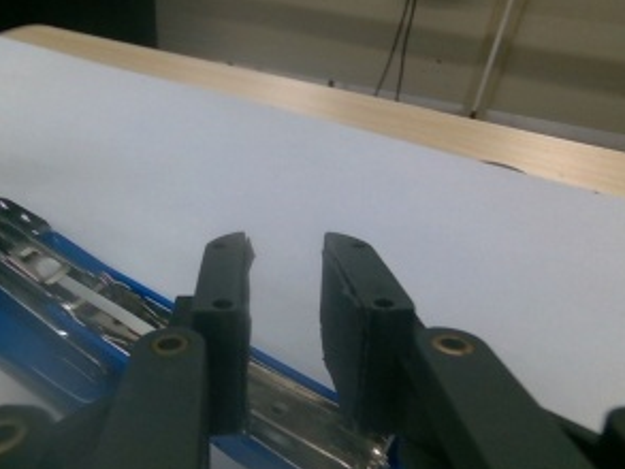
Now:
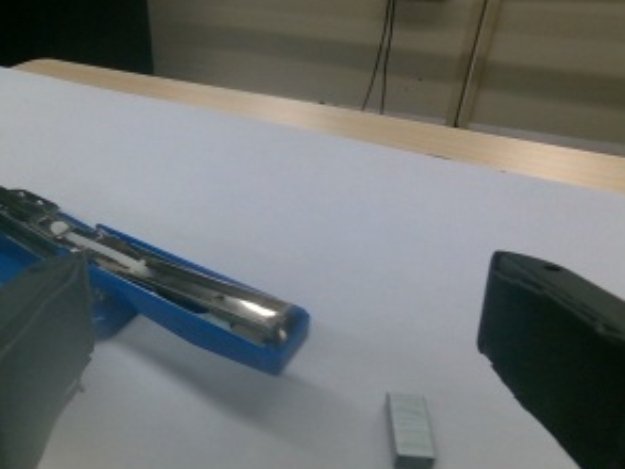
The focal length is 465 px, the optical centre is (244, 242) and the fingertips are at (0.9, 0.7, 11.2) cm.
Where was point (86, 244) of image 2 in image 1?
[84, 294]
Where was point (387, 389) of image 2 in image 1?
out of view
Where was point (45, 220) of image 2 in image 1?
[31, 255]
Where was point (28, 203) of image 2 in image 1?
[8, 224]
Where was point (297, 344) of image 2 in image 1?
out of view
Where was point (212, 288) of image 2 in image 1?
[267, 389]
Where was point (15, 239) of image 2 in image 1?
out of view
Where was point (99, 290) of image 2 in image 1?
[100, 363]
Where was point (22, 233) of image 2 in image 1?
out of view
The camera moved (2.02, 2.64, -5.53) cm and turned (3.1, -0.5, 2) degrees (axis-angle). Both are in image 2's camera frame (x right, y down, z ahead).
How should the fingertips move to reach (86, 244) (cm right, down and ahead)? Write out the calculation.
Same point in image 1: (84, 294)
Lens distortion: small
Corrected for the turn = (84, 294) rotated by (-3.1, 0.5, -2) degrees = (90, 325)
Shift in y = 325 - 244 = 81 px
Pixels from centre = 325 - 242 = 83 px
Depth = (focal length × move down - pixels from centre × move ahead) / shift = (465 × 2.64 - 83 × (-5.53)) / 81 = (1227.6 - (-458.99)) / 81 = 1686.59 / 81 = 20.8 cm
Right of the camera = (x - centre x) × depth / focal length = (86 - 244) × 20.8 / 465 = -7.1 cm
Down from the camera = (y - centre y) × depth / focal length = (244 - 242) × 20.8 / 465 = 0.1 cm
From the fingertips = (right, down, depth) - fingertips = (-7.1, 0.1, 20.8) - (0.9, 0.7, 11.2) = (-8.0, -0.6, 9.6) cm
Would the fingertips close on that exact spot? no
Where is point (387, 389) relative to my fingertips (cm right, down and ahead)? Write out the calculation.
Same point in image 1: out of view, so can't triangulate
Depth ≈ 17.7 cm
Right of the camera = (x - centre x) × depth / focal length = (387 - 244) × 17.7 / 465 = 5.4 cm
Down from the camera = (y - centre y) × depth / focal length = (389 - 242) × 17.7 / 465 = 5.6 cm
From the fingertips = (right, down, depth) - fingertips = (5.4, 5.6, 17.7) - (0.9, 0.7, 11.2) = (4.5, 4.9, 6.5) cm
Would the fingertips close on that exact spot? no
